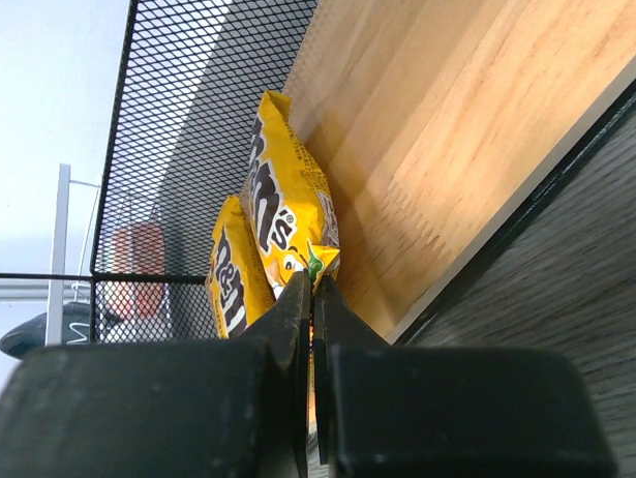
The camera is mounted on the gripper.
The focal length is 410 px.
Operator: Give the depth of the spot at pixel column 550, row 316 relative to the camera. Report lengths in cm.
Robot: 11.3cm
Operator: Next: depth of the spot at pixel column 161, row 93 minus depth of the spot at pixel column 249, row 289. Report lengths in cm.
Robot: 22.2cm
Operator: Which is at a greater distance from the camera, the spot at pixel column 229, row 260 or the spot at pixel column 80, row 442?
Robot: the spot at pixel column 229, row 260
Operator: Please tell me the depth of the spot at pixel column 369, row 30 as seen from the camera. Report lengths in cm.
Robot: 16.4cm
